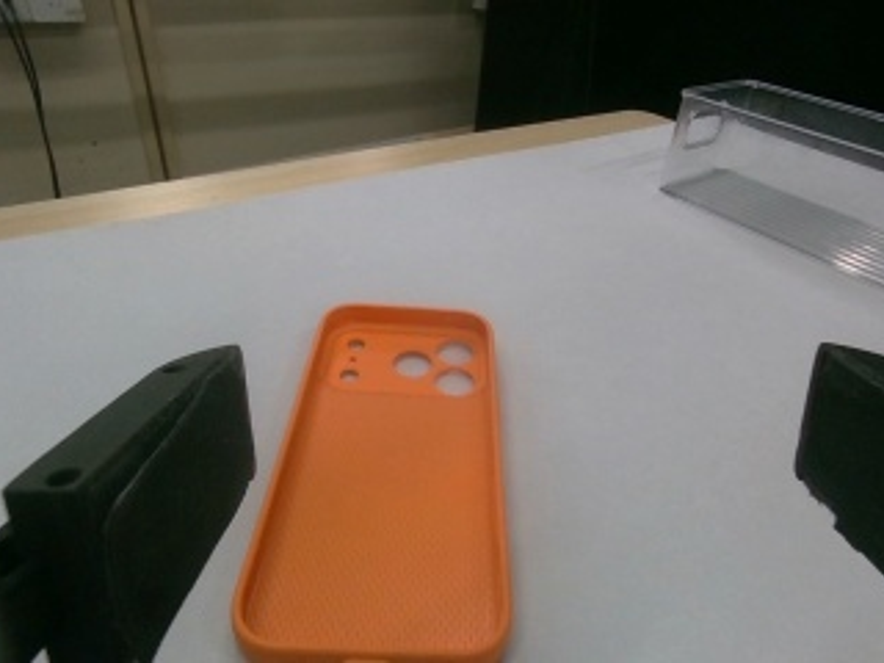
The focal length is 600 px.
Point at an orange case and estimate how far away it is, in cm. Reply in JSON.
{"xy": [374, 587], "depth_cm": 17.3}
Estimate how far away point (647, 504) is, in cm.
20.8
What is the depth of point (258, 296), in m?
0.289
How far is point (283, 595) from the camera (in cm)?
16.8
